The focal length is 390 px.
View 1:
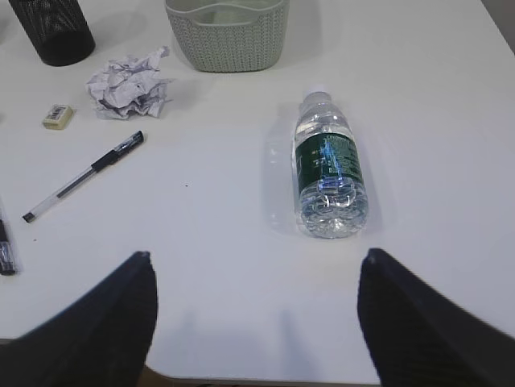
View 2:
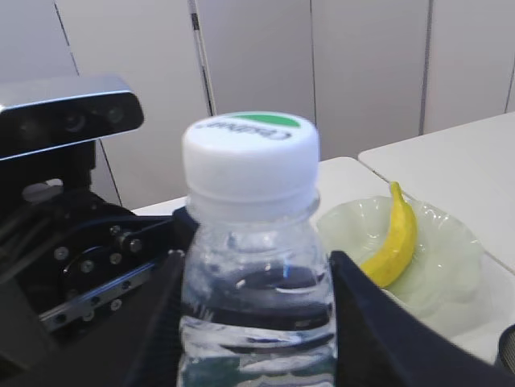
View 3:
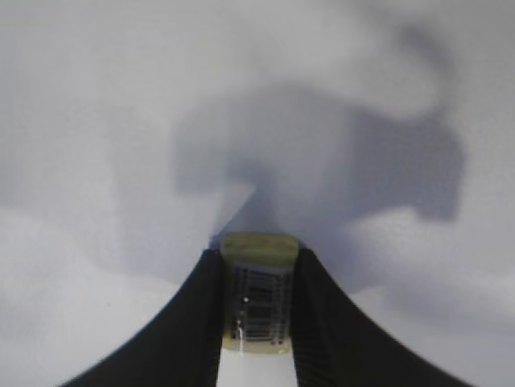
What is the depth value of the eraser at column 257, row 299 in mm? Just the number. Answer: 108
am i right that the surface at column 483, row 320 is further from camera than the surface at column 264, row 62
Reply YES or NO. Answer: YES
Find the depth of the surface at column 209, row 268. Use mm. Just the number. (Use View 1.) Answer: 359
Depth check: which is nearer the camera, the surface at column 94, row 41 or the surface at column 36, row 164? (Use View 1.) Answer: surface at column 36, row 164
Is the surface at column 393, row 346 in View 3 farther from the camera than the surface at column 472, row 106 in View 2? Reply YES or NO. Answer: NO
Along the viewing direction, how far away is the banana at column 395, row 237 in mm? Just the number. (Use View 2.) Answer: 575
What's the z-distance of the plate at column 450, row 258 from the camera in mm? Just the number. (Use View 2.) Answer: 552
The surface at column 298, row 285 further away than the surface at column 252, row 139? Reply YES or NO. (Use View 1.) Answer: NO
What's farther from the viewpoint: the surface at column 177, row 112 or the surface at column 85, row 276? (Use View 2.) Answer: surface at column 177, row 112
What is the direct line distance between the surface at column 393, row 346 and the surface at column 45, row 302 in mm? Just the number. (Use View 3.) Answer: 111
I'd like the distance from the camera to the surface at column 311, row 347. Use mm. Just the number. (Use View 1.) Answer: 314
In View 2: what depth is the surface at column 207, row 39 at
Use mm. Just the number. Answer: 1206
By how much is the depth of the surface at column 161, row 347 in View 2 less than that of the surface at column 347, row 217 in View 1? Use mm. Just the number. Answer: 260
